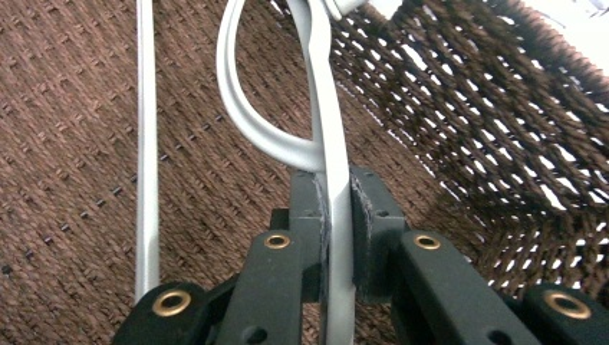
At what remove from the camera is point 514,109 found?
15.3 cm

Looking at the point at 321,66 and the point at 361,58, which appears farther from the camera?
the point at 361,58

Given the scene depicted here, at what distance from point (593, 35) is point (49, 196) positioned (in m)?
0.51

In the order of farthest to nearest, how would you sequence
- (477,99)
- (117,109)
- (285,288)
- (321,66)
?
(117,109) > (477,99) > (321,66) > (285,288)

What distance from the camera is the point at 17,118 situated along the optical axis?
0.18 metres

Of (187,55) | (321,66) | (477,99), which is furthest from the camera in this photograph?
(187,55)

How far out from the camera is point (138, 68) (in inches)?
7.90

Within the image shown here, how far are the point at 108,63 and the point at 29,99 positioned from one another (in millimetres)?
49

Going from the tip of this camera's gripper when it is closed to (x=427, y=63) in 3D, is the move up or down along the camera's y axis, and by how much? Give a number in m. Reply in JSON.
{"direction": "up", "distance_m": 0.069}

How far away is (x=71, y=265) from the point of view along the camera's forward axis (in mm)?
167

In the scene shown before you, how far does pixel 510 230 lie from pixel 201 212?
0.20m

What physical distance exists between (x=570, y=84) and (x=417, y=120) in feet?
0.28

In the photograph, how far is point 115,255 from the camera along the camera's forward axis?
0.567 feet

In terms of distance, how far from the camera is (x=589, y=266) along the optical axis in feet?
0.44

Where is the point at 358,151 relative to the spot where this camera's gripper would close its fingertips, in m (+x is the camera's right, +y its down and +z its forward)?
(0.028, -0.022, 0.107)

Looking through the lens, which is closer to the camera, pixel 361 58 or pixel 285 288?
pixel 285 288

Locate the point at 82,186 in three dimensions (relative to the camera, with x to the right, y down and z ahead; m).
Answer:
(-0.129, 0.008, 0.179)

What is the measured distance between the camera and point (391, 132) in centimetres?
22.9

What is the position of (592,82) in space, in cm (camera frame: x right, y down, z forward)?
(11.5, -3.6, 12.4)

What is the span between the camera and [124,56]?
20.7cm

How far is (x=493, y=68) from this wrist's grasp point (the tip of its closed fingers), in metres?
0.10

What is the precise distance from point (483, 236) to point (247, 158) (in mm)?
170

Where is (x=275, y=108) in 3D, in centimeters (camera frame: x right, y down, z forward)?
(-2.1, -4.5, 21.7)

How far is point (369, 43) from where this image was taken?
0.19 m

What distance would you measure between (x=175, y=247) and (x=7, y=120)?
0.405ft

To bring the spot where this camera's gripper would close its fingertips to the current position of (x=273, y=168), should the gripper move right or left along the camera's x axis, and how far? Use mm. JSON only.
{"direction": "left", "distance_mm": 30}

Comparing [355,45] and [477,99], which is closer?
[477,99]
